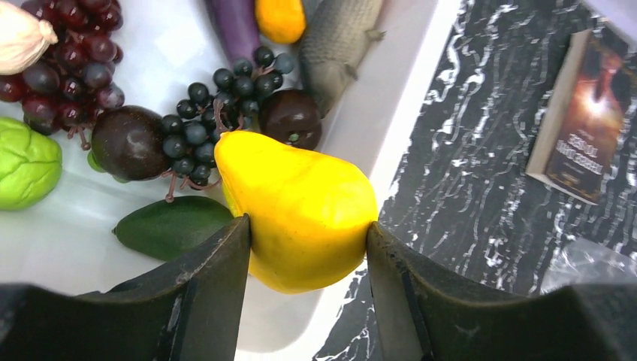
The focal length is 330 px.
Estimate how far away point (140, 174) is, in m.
0.257
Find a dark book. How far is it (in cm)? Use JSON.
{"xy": [582, 122], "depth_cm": 45.6}
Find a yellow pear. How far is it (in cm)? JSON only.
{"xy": [301, 192], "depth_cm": 13.2}
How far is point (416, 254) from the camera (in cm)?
9.8
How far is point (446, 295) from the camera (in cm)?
6.1
